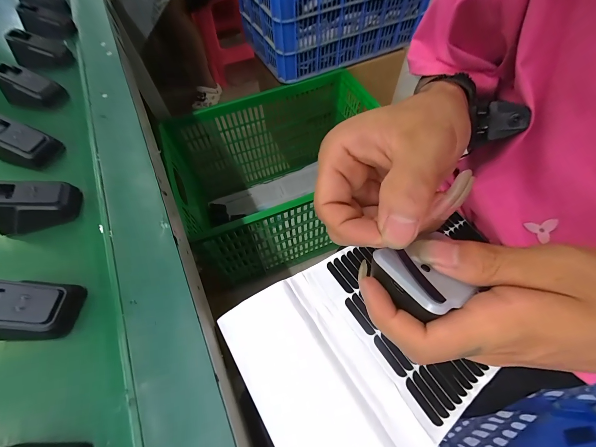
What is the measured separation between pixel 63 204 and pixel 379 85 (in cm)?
107.5

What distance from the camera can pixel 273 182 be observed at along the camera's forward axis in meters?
1.17

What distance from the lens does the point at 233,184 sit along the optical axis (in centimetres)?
112.2

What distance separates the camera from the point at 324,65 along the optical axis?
0.90 meters

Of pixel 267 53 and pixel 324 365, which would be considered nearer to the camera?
pixel 324 365

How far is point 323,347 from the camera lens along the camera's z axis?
0.734 ft

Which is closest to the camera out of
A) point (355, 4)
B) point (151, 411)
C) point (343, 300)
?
point (151, 411)

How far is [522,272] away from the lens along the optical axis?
127 millimetres

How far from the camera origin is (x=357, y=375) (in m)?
0.22

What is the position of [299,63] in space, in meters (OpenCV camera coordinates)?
(0.004, -0.513, 0.859)

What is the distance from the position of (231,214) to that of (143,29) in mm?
623

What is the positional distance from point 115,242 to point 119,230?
0.040ft

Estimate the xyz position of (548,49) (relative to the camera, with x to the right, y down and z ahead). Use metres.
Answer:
(0.186, -0.129, 0.199)

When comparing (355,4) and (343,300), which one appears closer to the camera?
(343,300)

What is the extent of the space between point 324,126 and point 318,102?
0.13 m

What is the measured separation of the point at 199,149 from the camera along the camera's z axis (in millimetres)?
933

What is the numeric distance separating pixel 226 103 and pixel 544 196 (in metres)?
0.86

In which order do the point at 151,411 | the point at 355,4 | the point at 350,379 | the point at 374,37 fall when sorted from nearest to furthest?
the point at 151,411 → the point at 350,379 → the point at 355,4 → the point at 374,37

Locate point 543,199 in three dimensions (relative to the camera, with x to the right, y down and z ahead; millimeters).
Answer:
(227, -23, 247)

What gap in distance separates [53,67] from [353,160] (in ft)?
1.68

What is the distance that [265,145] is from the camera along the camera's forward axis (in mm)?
1058

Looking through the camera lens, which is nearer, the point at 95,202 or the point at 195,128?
the point at 95,202

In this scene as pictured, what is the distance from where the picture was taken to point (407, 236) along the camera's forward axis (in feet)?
0.43
